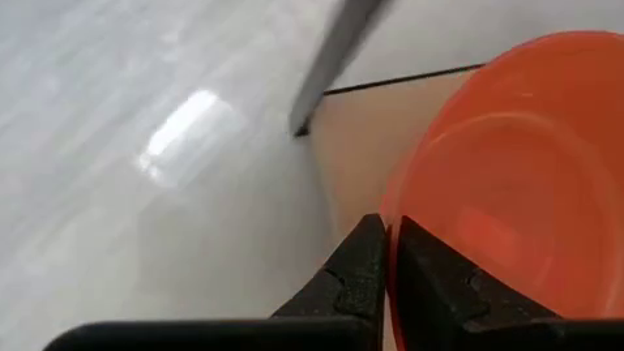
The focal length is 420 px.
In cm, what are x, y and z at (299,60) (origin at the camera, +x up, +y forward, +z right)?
(5.7, 20.9, -0.6)

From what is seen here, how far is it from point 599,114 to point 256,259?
0.152 meters

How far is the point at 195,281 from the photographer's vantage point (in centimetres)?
19.6

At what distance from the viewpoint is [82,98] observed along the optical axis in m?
0.192

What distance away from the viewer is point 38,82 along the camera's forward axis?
7.45 inches

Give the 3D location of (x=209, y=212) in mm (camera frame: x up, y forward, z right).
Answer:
(-17, 199, -46)

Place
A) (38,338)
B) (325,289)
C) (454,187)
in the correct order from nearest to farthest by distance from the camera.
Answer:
(325,289) < (454,187) < (38,338)

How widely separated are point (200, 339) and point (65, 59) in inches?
7.65

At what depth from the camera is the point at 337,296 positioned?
0.214 ft

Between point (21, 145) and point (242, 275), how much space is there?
10.8cm

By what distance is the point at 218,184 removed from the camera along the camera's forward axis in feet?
0.655

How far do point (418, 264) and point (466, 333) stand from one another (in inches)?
0.91

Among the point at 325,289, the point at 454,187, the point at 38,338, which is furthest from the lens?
the point at 38,338

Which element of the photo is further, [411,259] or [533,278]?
[533,278]

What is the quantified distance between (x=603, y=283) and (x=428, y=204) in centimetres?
7.3

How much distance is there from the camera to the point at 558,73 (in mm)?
124

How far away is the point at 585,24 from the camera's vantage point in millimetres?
240

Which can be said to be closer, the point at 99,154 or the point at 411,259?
the point at 411,259

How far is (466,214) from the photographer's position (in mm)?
137

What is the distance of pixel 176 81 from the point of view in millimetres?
199

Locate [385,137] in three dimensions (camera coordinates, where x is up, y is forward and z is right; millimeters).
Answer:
(15, 163, 29)

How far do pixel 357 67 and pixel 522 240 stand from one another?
0.118 metres

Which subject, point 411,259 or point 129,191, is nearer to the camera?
point 411,259
